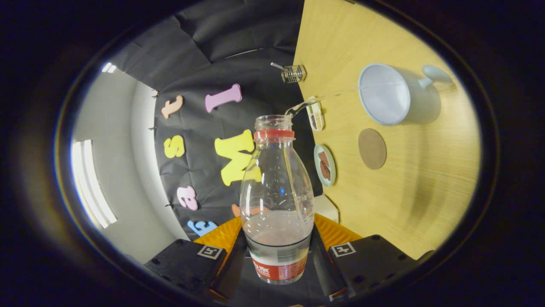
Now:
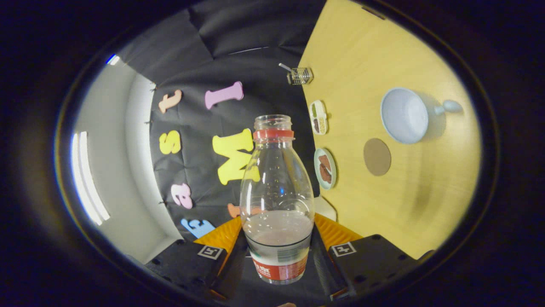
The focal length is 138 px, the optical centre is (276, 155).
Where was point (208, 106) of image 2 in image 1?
[209, 110]
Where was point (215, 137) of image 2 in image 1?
[217, 139]
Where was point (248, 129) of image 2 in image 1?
[248, 130]
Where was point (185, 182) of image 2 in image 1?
[190, 185]
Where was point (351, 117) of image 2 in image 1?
[344, 110]
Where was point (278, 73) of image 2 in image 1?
[274, 73]
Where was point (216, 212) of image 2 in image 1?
[221, 214]
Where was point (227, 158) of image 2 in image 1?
[229, 160]
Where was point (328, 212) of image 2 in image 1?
[331, 212]
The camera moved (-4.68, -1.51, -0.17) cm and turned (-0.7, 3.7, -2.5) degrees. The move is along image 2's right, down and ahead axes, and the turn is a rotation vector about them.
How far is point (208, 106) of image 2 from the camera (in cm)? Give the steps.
In image 1: (209, 110)
Lens distortion: too large to triangulate
Estimated depth ≈ 78.0 cm
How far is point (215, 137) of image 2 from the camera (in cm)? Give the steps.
In image 1: (217, 139)
Lens distortion: small
Corrected for the turn = (217, 139) rotated by (0.7, -3.7, 2.5) degrees = (207, 134)
Parallax in x = 207 − 215 = -8 px, too small to triangulate
Estimated depth ≈ 81.6 cm
